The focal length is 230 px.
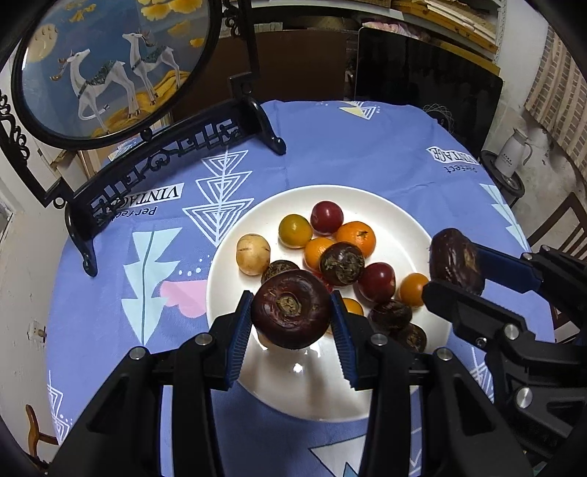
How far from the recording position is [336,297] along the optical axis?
111mm

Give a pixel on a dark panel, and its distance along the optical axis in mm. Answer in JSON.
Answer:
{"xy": [426, 88], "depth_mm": 815}

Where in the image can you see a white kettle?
(514, 152)

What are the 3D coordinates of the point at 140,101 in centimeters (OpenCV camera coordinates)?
(-20.3, -18.9, 21.1)

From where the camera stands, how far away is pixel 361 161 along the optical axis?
0.343m

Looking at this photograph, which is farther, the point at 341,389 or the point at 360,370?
the point at 341,389

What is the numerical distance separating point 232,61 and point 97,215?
34.2 centimetres

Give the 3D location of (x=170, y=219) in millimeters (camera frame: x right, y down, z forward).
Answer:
(-175, -31, 293)

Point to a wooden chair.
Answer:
(571, 206)

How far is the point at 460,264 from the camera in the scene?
0.083 metres

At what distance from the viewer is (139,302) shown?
0.751 ft

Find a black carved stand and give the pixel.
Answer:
(110, 66)

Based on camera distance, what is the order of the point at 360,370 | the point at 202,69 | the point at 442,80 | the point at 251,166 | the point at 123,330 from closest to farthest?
the point at 360,370, the point at 123,330, the point at 202,69, the point at 251,166, the point at 442,80

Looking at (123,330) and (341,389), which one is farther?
(123,330)

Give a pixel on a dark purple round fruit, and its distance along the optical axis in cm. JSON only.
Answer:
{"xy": [291, 309], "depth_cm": 10.6}

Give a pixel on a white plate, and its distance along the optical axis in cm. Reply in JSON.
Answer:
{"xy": [394, 209], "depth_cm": 25.4}

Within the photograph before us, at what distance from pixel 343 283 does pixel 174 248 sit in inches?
8.43

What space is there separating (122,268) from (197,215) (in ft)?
0.450

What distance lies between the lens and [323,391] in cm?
17.3

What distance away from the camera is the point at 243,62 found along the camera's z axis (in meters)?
0.281

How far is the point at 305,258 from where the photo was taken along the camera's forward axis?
0.228 m

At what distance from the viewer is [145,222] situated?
0.954 feet

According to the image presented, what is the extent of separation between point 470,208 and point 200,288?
419mm
